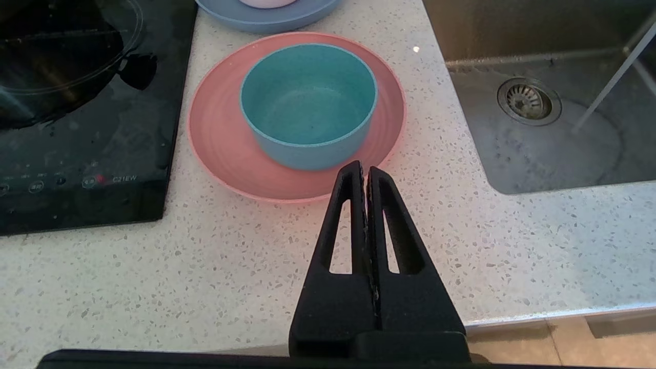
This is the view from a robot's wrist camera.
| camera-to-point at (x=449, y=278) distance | 0.256 meters |
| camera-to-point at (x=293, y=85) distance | 0.308 meters |
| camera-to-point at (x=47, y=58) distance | 0.378 meters |
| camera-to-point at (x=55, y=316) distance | 0.254 meters |
